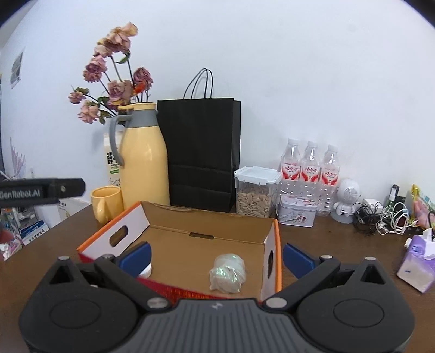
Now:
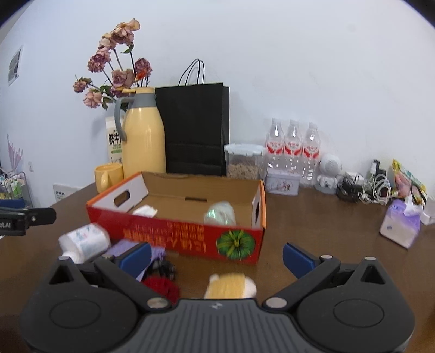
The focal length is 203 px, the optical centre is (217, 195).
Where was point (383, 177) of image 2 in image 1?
[402, 205]
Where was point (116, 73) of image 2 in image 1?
[112, 85]
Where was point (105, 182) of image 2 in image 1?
[101, 210]
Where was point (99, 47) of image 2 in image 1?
[95, 54]
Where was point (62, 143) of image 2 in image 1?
[63, 153]
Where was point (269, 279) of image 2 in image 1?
hidden
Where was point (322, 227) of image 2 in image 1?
hidden
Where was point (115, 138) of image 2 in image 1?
[114, 158]
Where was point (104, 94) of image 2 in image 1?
[101, 106]
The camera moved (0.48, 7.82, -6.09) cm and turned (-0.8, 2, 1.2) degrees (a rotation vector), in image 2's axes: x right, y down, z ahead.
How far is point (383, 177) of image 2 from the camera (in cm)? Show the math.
In image 1: (402, 205)
Lens distortion: too large to triangulate
Depth ≈ 54.4 cm
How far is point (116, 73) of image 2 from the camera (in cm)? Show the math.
In image 1: (112, 85)
Lens distortion: too large to triangulate
Depth ≈ 49.8 cm
